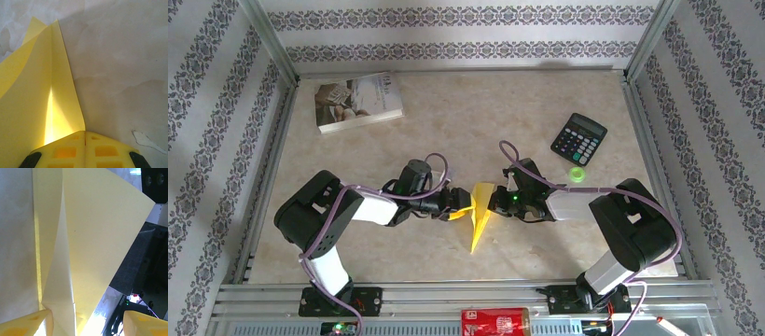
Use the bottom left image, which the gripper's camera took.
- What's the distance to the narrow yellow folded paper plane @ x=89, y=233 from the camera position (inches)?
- 3.8 inches
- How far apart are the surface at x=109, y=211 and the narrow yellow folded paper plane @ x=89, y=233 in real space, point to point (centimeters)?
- 1.7 centimeters
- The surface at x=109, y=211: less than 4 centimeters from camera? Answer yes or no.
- no
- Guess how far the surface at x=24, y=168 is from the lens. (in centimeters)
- 9.1 centimeters
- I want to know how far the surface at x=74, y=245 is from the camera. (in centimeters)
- 9.9 centimeters
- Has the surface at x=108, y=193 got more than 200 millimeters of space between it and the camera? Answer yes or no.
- no
